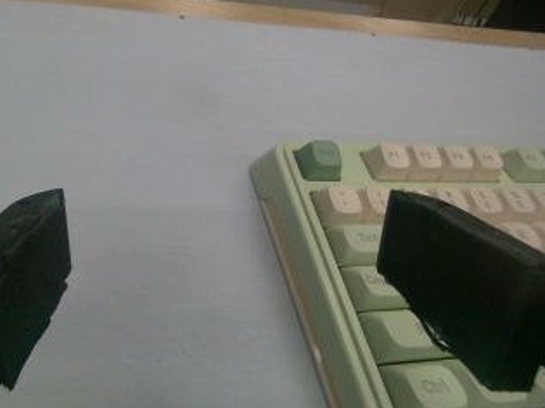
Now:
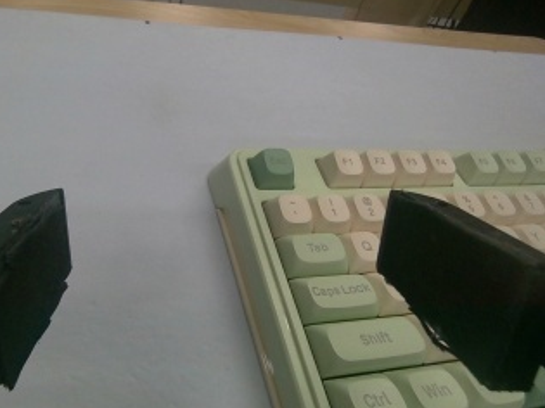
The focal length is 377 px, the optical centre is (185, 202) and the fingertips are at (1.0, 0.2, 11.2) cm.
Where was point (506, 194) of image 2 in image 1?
out of view
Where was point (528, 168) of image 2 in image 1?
out of view
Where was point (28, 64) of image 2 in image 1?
[68, 57]
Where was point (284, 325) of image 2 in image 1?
[337, 312]
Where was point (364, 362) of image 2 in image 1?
[421, 349]
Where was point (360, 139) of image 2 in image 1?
[398, 134]
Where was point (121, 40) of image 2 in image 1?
[157, 34]
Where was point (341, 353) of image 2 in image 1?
[398, 339]
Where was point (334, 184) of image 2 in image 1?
[380, 177]
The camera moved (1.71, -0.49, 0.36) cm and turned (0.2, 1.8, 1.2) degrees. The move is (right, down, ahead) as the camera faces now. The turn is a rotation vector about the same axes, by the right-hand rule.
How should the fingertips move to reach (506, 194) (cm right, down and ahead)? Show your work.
Same point in image 1: out of view, so can't triangulate
Depth ≈ 19.3 cm
Right of the camera ≈ 16.6 cm
Down from the camera ≈ -0.4 cm
Offset = (right, down, depth) - fingertips = (16.6, -0.4, 19.3) - (1.0, 0.2, 11.2) = (15.6, -0.6, 8.1) cm
Is that point where the fingertips would close? no
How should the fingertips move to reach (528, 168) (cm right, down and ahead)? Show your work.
Same point in image 1: out of view, so can't triangulate
Depth ≈ 20.9 cm
Right of the camera ≈ 19.2 cm
Down from the camera ≈ -1.9 cm
Offset = (right, down, depth) - fingertips = (19.2, -1.9, 20.9) - (1.0, 0.2, 11.2) = (18.2, -2.1, 9.7) cm
Is that point where the fingertips would close? no
